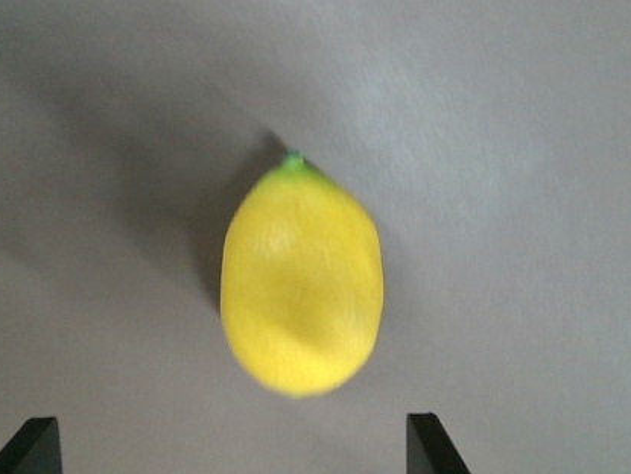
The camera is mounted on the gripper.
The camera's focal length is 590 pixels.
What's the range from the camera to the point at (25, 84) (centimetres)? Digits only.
22.4

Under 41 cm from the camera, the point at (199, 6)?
yes

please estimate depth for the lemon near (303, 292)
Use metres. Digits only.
0.197

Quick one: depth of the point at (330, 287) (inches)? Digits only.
7.9

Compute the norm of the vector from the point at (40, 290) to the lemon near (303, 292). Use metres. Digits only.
0.125

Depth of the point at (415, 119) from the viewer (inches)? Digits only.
9.4

